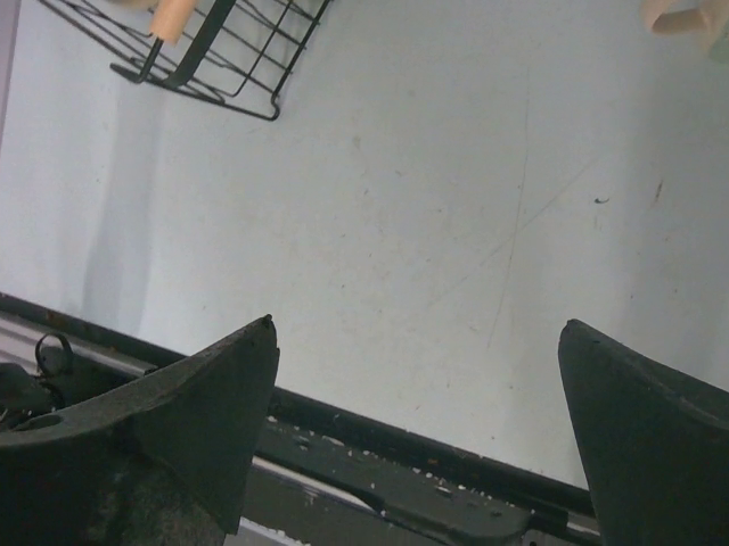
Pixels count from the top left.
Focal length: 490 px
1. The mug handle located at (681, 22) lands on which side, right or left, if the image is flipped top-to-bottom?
right
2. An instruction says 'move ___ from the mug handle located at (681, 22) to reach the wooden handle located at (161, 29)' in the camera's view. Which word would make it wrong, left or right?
right
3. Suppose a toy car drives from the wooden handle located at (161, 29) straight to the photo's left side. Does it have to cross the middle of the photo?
no
